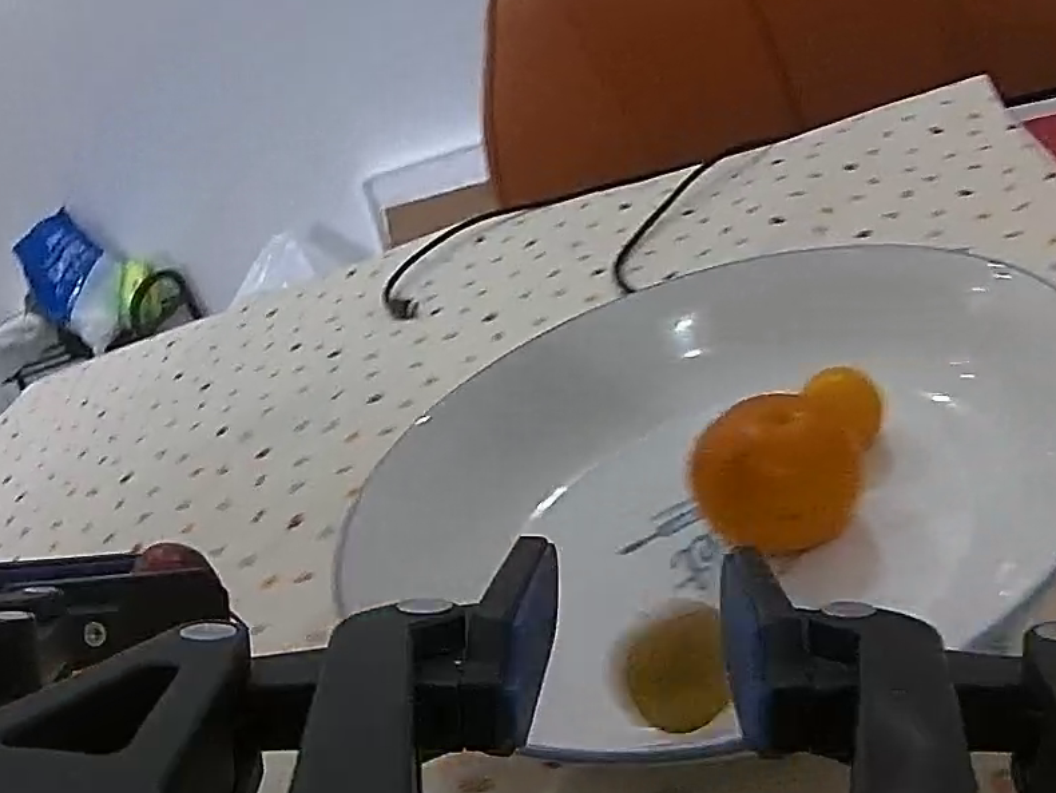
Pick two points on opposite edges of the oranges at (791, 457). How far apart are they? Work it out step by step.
Actual span ≈ 4.1 cm
Endpoints: (767, 393), (824, 544)
Span in pixels = √((824 − 767)² + (544 − 393)²) = 161 px
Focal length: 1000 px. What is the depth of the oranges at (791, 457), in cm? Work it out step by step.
Distance from the camera = focal length × actual span ÷ span in pixels = 1000 × 4.1 ÷ 161 = 25.5 cm
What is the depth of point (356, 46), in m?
1.75
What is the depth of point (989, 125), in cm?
50.0
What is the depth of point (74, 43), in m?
1.76
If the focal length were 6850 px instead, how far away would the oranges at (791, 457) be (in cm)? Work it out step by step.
Distance from the camera = focal length × actual span ÷ span in pixels = 6850 × 4.1 ÷ 161 = 174.4 cm
